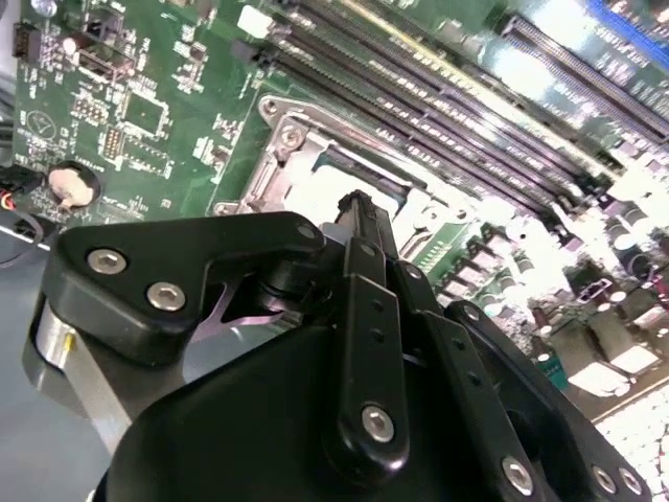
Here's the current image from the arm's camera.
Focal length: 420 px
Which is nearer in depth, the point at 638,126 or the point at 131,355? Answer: point at 131,355
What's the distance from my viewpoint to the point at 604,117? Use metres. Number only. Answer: 0.158
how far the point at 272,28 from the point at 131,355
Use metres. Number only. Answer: 0.112
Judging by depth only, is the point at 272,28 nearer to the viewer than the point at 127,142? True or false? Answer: true
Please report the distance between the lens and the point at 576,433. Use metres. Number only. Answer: 0.089
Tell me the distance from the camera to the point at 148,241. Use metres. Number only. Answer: 0.084
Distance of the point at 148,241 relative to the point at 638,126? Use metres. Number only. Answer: 0.168
